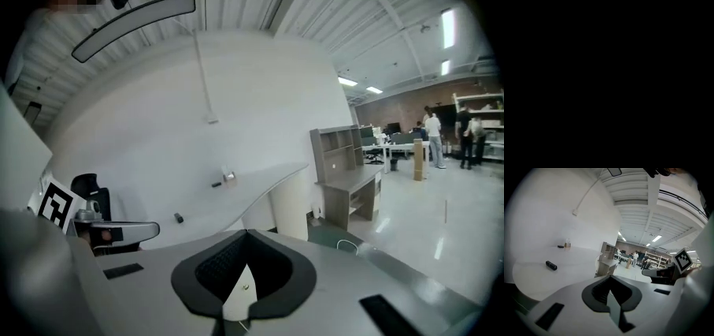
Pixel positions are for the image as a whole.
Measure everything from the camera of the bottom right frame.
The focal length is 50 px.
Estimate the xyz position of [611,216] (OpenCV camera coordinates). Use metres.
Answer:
(0.077, -1.155, 1.403)

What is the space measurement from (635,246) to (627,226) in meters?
2.357

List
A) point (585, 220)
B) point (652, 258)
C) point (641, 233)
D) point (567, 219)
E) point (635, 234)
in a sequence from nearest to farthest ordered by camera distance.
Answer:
point (567, 219) → point (585, 220) → point (641, 233) → point (635, 234) → point (652, 258)

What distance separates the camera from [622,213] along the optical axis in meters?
1.778

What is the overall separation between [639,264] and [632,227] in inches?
148.55

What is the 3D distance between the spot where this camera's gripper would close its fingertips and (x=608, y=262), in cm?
142.4

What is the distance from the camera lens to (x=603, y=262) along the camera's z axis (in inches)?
55.35

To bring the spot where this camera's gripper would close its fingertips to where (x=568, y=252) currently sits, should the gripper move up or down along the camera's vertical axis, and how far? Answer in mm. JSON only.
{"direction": "up", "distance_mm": 48}

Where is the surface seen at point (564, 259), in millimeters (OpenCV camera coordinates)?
(-304, 51, 273)

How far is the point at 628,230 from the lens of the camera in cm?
331.1

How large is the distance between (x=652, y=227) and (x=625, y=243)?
2913mm

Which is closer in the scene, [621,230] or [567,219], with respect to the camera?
[567,219]

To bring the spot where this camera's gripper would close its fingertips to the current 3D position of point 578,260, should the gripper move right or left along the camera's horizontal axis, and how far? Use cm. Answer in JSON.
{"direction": "left", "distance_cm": 25.0}

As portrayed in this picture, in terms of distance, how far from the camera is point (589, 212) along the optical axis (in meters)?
0.771

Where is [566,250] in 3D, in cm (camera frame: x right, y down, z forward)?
(-48.6, -2.0, 45.4)

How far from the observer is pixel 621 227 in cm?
317.8

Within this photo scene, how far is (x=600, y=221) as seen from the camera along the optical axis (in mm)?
1115

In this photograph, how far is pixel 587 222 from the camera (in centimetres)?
84.0

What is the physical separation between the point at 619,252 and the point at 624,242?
4.073 ft

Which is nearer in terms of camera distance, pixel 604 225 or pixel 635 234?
pixel 604 225

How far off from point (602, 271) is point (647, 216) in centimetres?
261.1

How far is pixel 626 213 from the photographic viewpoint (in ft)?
5.669

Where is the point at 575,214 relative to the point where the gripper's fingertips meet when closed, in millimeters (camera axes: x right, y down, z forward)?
(-546, -659, 474)

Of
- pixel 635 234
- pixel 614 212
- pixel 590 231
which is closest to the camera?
pixel 590 231

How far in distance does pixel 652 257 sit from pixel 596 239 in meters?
5.705

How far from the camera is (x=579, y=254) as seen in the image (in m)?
0.495

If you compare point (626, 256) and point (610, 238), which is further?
point (626, 256)
